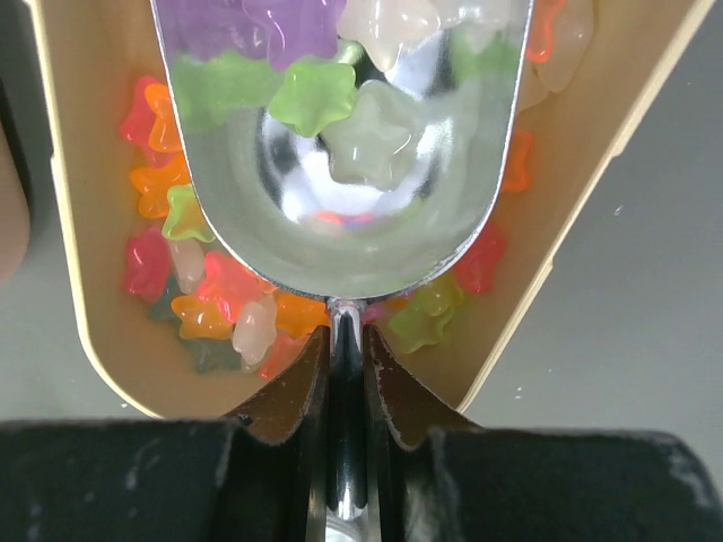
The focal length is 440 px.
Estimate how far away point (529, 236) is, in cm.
12.2
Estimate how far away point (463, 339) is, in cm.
14.7
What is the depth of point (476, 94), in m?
0.093
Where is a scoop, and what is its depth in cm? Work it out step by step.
Location: (350, 215)
Edges: (342, 40), (342, 517)
Apparent size = 517 - 40 = 477 px
True size ≈ 10.4 cm
Depth = focal length · true size / apparent size = 440 · 10.4 / 477 = 9.6 cm
